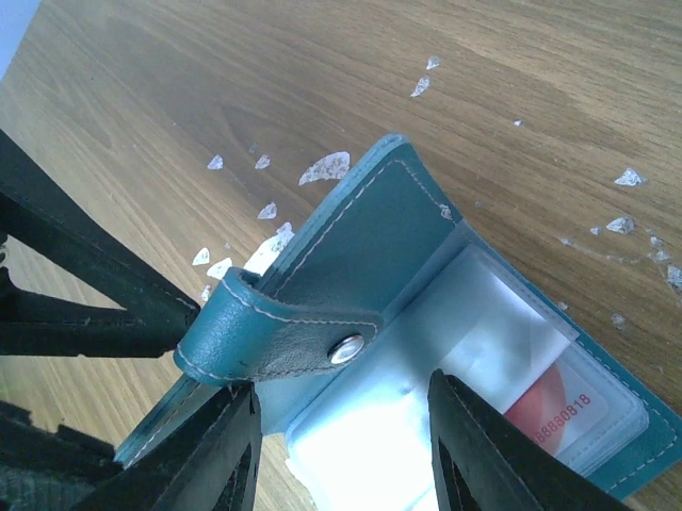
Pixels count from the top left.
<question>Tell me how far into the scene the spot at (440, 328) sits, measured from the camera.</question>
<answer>132 mm</answer>
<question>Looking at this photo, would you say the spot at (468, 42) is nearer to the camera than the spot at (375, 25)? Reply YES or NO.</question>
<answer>YES</answer>
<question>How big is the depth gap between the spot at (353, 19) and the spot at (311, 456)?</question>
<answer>49 mm</answer>
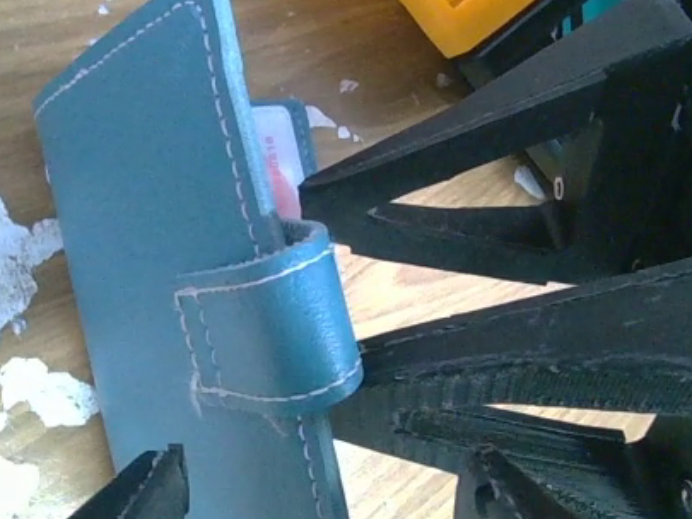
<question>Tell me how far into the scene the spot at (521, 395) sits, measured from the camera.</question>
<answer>92 mm</answer>
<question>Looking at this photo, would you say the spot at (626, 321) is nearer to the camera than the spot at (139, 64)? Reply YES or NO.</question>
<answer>YES</answer>
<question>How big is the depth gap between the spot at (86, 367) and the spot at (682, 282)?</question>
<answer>69 mm</answer>
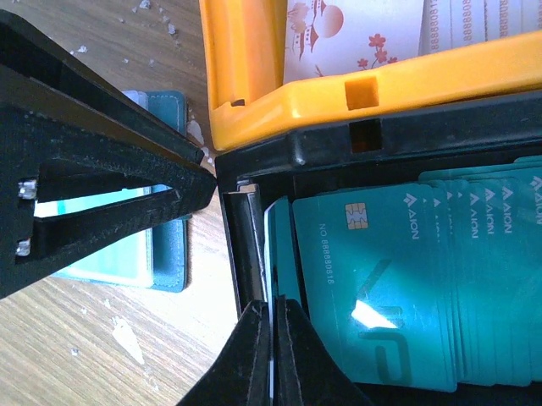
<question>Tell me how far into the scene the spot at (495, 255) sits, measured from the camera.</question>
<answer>130 mm</answer>
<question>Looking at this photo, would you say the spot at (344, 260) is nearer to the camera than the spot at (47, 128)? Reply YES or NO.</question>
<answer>NO</answer>
